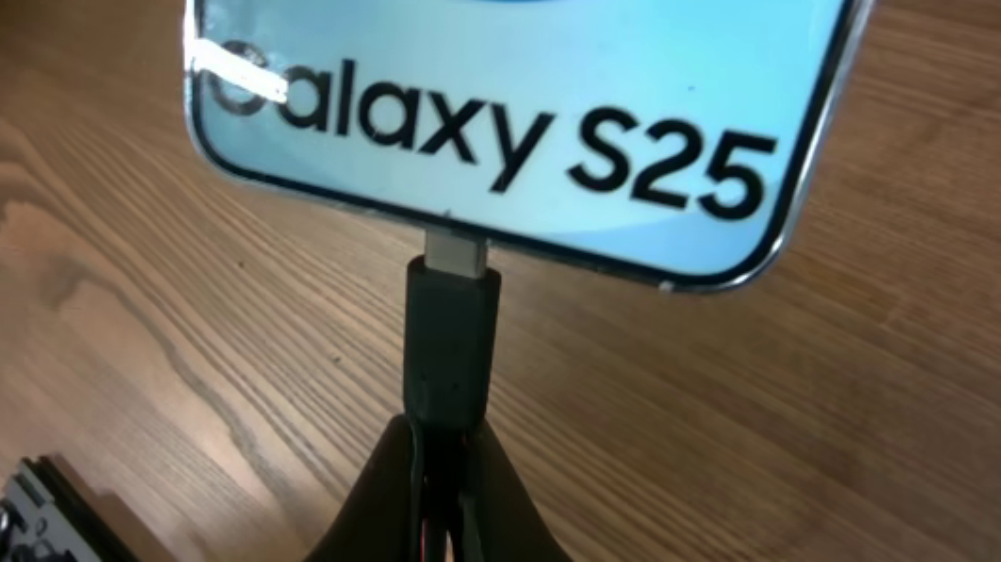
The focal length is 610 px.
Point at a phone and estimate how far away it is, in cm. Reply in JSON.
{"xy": [525, 65], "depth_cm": 5.9}
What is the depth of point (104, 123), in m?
0.518
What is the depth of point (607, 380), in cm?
32.4
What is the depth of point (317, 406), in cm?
38.0
